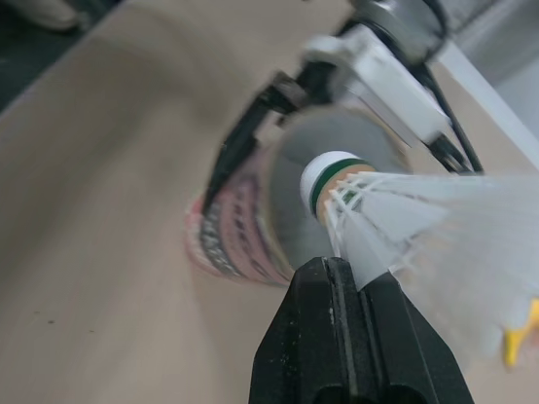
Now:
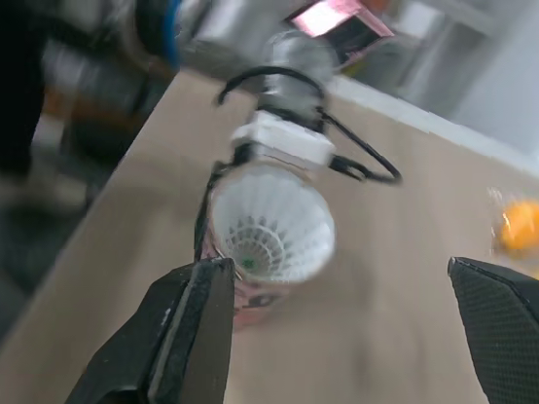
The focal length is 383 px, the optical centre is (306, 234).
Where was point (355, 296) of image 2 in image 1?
hidden
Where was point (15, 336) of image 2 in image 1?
out of view
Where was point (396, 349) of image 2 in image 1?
hidden
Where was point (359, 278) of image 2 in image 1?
hidden
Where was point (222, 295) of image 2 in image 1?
on the gripper
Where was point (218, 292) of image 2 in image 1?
on the gripper
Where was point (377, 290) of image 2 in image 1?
hidden
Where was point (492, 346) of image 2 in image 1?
on the gripper
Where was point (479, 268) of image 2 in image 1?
on the gripper
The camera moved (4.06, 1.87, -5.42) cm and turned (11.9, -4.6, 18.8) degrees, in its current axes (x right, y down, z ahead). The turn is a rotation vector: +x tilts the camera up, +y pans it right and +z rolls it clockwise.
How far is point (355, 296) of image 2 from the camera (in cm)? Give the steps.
Same point in image 1: hidden, so can't triangulate
Depth ≈ 36.9 cm
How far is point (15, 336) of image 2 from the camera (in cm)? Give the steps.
Same point in image 1: out of view, so can't triangulate
Depth ≈ 23.1 cm
